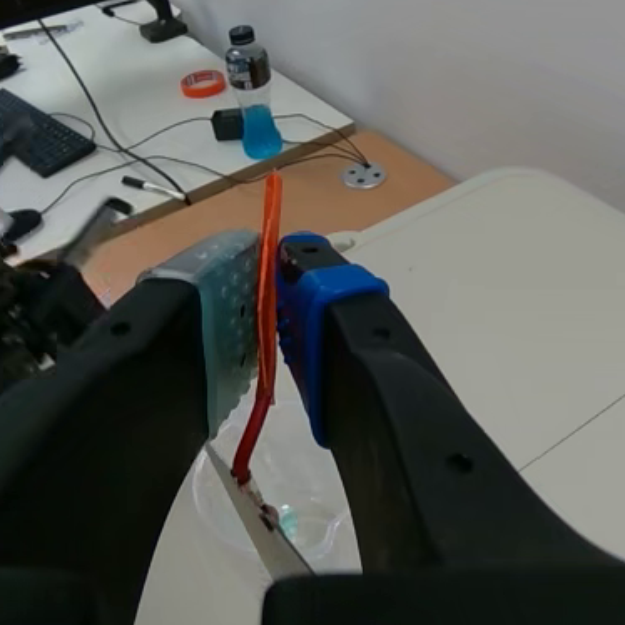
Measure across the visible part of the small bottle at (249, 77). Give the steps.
True size: about 23.1 cm
Opposite edges: (242, 25), (262, 157)
Size in pixels = sqrt((262 - 242)^2 + (157 - 25)^2) = 134 px
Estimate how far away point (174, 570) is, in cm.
39.9
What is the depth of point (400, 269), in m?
0.586
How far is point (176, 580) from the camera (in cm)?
39.4
